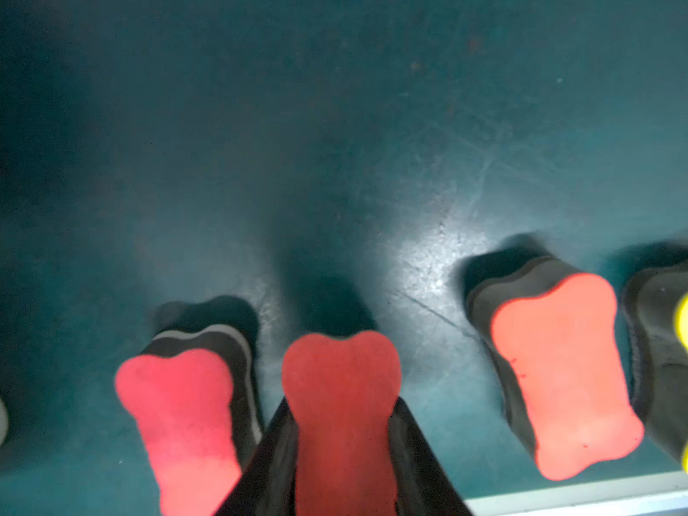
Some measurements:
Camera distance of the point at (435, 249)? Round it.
0.10m
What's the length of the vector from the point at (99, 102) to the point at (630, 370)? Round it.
0.21m
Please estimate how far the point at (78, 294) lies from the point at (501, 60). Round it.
0.16m
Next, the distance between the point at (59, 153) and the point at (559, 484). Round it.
0.23m
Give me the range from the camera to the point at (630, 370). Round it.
0.12m
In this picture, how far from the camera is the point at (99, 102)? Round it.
0.09m
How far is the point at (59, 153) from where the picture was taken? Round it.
0.09m
